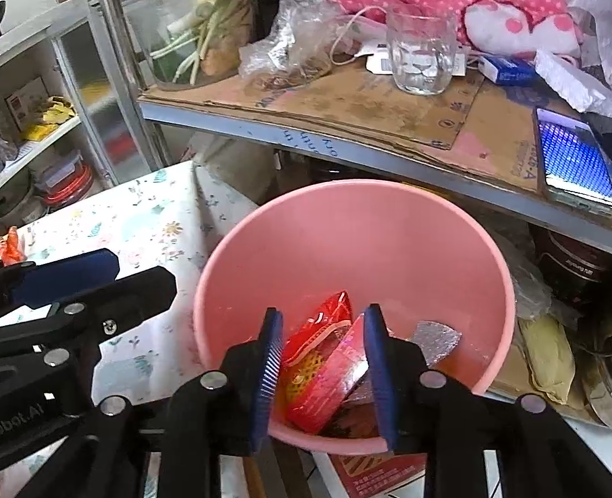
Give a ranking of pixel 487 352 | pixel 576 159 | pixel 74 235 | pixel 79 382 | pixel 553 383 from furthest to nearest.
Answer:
pixel 553 383
pixel 74 235
pixel 576 159
pixel 487 352
pixel 79 382

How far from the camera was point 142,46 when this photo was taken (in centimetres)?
44.6

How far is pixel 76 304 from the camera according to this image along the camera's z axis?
87mm

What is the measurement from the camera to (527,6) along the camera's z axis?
31.2 cm

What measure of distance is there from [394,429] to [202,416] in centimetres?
4.2

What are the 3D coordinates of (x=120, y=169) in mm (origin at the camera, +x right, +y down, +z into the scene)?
(-597, -244, 954)

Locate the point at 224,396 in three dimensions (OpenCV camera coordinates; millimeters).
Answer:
(-19, 35, 73)

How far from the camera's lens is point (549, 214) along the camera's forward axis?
9.41 inches

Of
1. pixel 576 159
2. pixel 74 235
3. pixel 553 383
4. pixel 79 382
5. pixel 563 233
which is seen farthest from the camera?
pixel 553 383

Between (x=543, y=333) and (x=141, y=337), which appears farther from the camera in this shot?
(x=543, y=333)

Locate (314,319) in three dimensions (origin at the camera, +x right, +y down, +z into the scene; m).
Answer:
(0.009, 0.080, 0.379)

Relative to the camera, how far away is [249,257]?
0.283 metres

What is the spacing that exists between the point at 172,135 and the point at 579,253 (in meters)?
0.780

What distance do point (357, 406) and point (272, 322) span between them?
25.5 cm

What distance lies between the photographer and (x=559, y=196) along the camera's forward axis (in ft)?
0.660

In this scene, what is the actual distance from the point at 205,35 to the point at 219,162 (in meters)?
0.243

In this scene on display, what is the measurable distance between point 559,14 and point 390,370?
1.643 ft

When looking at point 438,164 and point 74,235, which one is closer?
point 438,164

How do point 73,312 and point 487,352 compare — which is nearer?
point 73,312

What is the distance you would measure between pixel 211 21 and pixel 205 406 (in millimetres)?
503

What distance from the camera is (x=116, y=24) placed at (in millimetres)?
420

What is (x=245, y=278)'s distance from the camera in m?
0.281

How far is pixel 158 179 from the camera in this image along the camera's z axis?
13.84 inches
